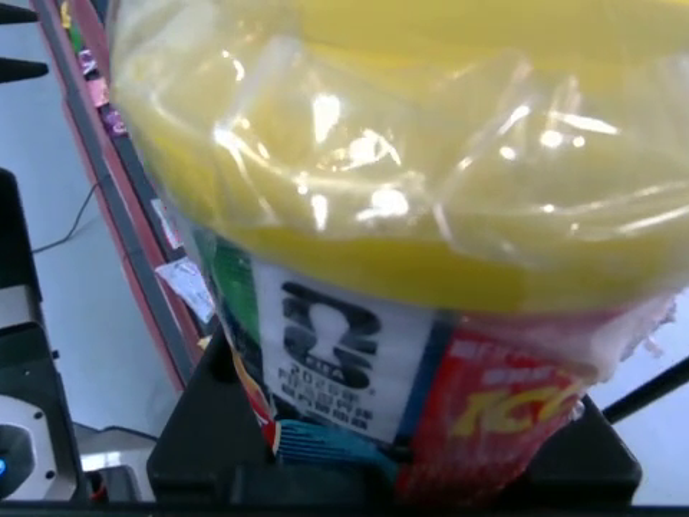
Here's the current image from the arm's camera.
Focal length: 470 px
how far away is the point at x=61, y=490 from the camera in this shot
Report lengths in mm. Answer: 400 millimeters
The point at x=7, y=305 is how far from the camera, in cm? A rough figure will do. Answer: 47 centimeters
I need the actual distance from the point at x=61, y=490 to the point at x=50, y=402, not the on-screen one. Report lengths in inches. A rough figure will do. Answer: 3 inches
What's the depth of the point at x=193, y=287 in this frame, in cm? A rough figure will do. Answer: 78 centimeters
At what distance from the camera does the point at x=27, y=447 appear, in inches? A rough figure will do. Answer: 16 inches
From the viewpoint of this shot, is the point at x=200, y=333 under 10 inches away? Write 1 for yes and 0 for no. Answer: 0
